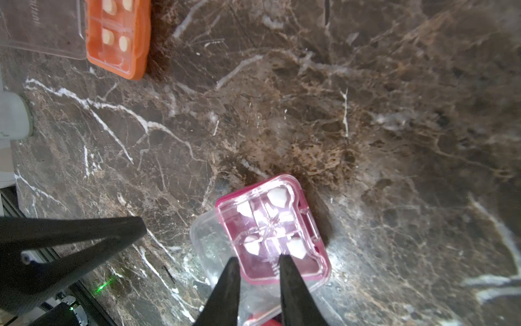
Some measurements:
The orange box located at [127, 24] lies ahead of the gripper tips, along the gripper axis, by 12 cm.
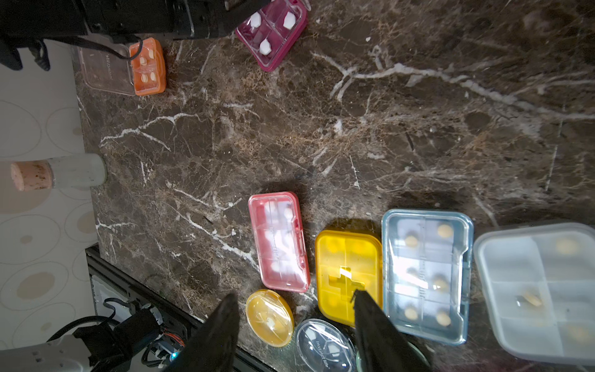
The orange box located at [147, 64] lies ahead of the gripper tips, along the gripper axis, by 30 cm.
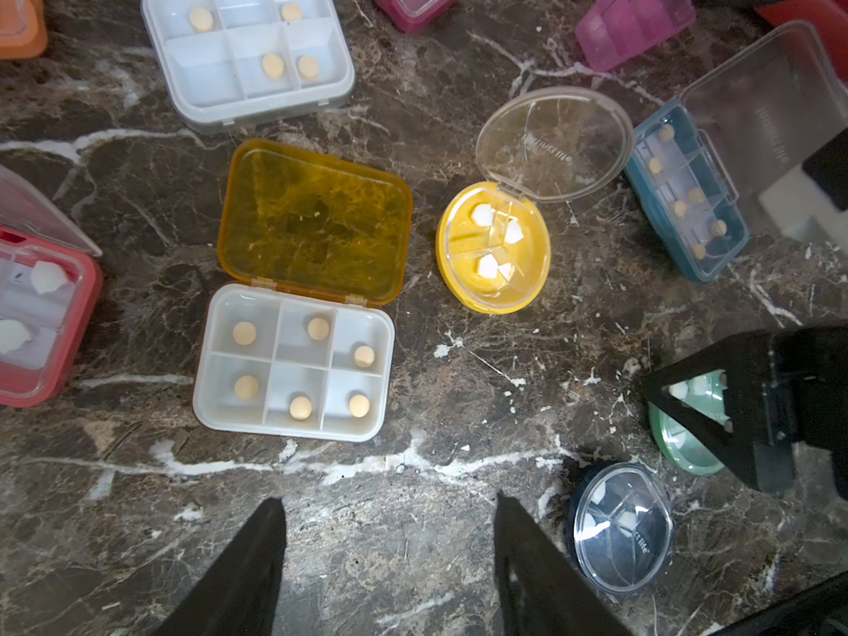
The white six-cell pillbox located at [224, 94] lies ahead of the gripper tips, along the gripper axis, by 15 cm.
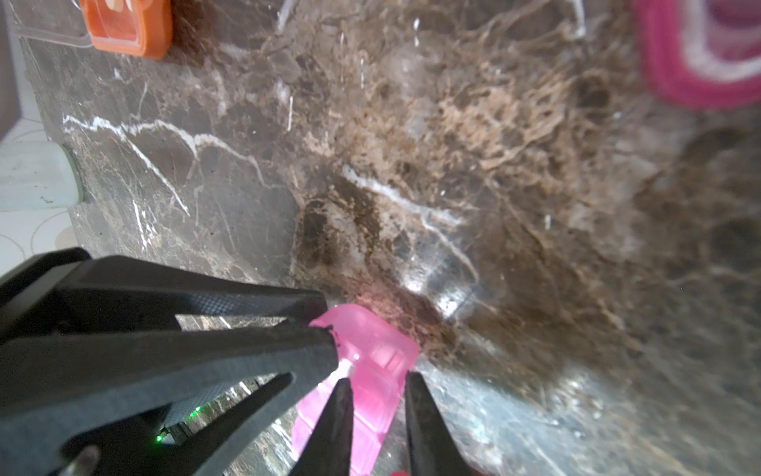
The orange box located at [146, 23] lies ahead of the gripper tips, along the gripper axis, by 8 cm.
